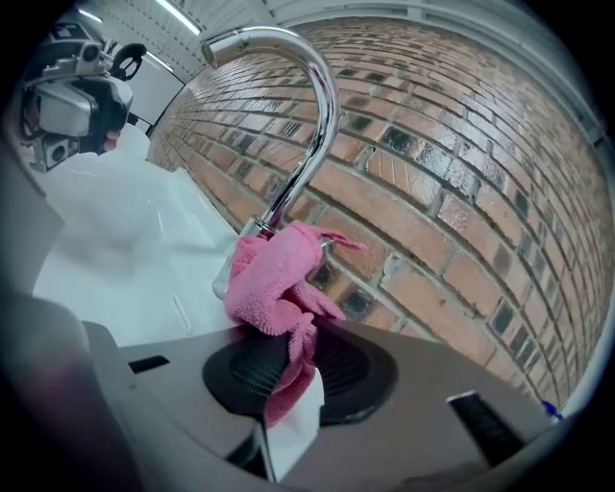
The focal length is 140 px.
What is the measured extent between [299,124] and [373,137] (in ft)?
0.501

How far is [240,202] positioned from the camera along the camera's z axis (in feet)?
0.899

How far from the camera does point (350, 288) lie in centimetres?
18.6

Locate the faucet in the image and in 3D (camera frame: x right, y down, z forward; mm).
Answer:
(310, 159), at (7, -89, 138)

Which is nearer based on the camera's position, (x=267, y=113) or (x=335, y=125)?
(x=335, y=125)

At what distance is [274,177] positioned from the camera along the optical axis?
0.822ft

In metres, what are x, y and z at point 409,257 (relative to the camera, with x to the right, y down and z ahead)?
(0.137, 0.016, 0.163)

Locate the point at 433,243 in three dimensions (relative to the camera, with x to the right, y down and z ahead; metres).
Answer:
(0.170, -0.001, 0.153)

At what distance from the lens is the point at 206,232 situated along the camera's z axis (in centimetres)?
24.8

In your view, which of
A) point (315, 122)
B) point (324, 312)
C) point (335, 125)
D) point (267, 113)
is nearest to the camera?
point (324, 312)

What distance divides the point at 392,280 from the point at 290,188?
0.167m

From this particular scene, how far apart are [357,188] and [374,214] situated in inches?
1.79

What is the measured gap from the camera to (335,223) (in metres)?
0.203

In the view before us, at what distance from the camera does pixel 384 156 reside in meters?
0.185

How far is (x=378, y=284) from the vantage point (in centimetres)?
17.4

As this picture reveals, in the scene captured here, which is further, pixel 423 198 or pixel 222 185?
pixel 222 185

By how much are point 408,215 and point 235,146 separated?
0.405 metres

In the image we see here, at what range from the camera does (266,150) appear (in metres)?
0.268
